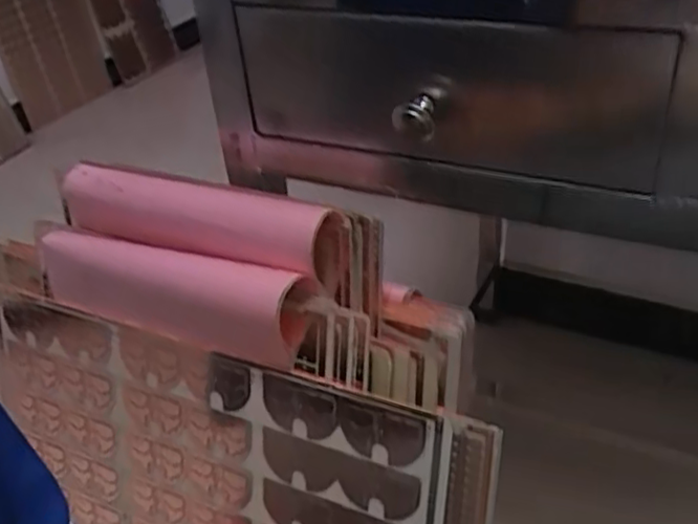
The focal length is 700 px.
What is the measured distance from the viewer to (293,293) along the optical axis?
439 mm

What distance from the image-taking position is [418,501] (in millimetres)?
449

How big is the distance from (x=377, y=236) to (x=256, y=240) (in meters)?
0.08

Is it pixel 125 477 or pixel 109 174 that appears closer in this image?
pixel 109 174

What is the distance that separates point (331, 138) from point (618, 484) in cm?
65.5

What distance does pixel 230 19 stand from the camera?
1.399 ft

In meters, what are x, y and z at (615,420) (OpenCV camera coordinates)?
(0.333, 0.198, 0.877)

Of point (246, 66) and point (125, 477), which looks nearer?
point (246, 66)

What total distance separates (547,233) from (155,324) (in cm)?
72.3

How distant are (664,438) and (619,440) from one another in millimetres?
52

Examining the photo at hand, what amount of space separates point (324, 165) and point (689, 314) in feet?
2.66

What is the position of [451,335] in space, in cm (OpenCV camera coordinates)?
(6.7, 4.9, 46.3)

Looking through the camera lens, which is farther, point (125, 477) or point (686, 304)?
point (686, 304)

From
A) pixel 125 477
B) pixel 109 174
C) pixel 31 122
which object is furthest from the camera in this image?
pixel 31 122

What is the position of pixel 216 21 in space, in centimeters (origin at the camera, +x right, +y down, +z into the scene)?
(-8.2, -14.9, 43.4)

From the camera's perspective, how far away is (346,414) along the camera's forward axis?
1.477 feet

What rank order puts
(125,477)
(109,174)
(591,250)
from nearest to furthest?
(109,174) → (125,477) → (591,250)

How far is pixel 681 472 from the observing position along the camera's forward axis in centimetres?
85.6

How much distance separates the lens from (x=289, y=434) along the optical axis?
0.48 m

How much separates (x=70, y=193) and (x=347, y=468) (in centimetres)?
27.8

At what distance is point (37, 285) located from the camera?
0.57 metres

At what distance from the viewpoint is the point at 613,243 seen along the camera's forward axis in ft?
3.22

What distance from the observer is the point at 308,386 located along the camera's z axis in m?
0.46
